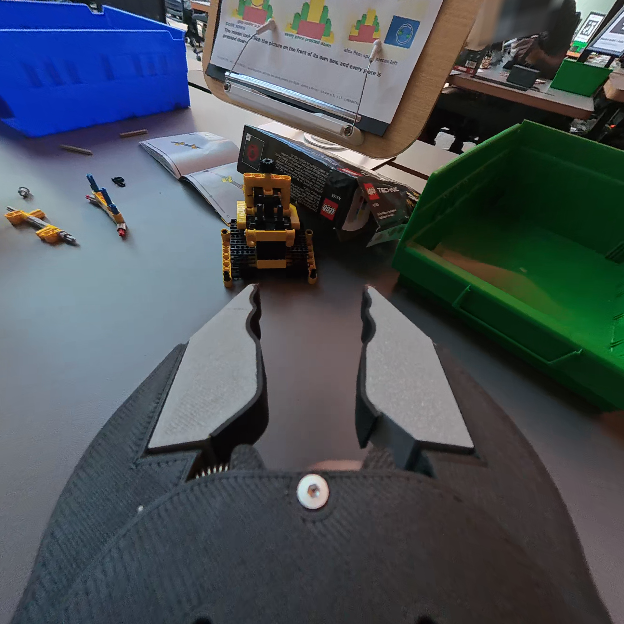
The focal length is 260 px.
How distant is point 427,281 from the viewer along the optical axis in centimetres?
22.1

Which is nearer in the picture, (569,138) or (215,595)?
(215,595)

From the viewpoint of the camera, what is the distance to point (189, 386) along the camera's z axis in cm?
7.6

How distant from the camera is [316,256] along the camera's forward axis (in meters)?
0.27

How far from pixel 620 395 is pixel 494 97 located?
67.92 inches

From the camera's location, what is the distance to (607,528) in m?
0.15

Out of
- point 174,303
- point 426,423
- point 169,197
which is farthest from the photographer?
point 169,197

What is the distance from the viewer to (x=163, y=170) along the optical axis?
1.131ft

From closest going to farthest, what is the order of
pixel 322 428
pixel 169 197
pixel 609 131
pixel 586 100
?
pixel 322 428, pixel 169 197, pixel 586 100, pixel 609 131

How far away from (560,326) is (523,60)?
85.41 inches

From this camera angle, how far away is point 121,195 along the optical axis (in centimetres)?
29.8

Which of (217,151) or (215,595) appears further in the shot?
(217,151)

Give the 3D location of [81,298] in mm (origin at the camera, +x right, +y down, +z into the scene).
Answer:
(-181, -11, 206)

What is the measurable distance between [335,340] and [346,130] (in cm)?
26.7

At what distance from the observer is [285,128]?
1.594ft

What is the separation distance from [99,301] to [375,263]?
25.0cm

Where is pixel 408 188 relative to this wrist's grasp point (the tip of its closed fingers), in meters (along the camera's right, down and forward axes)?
(0.103, -0.117, 0.126)

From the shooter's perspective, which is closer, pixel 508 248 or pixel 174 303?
pixel 174 303

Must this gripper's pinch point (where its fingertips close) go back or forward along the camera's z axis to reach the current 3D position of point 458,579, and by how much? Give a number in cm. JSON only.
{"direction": "back", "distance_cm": 11.3}

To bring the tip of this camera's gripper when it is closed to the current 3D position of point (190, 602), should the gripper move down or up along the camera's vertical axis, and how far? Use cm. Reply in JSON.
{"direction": "down", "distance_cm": 5.6}

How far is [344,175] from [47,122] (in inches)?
17.00

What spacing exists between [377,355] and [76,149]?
0.47 m

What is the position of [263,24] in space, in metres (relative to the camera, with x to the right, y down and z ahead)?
(-0.061, -0.360, 0.328)

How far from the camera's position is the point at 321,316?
8.86 inches

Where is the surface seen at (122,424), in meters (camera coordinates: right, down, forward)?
(-0.047, 0.028, 0.065)

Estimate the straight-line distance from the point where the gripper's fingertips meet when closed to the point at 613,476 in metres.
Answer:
0.23

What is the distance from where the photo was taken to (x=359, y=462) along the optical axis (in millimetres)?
158
